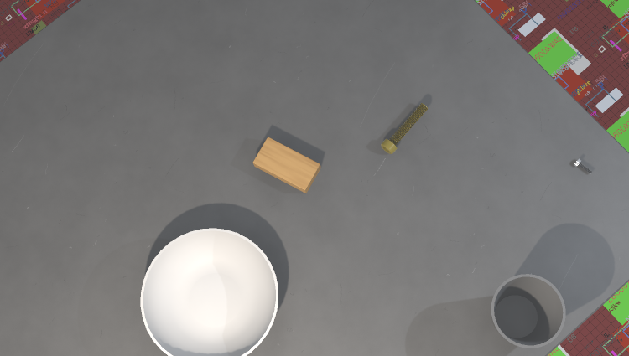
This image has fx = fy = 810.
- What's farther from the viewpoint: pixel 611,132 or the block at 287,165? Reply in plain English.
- Checking pixel 611,132 against the block at 287,165, the farther from the camera turns out to be pixel 611,132.
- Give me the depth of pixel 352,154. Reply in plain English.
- The distance from the camera to pixel 352,154 is 39.5 inches.
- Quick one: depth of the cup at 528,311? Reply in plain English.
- The camera sees the cup at 528,311 at a depth of 37.0 inches.
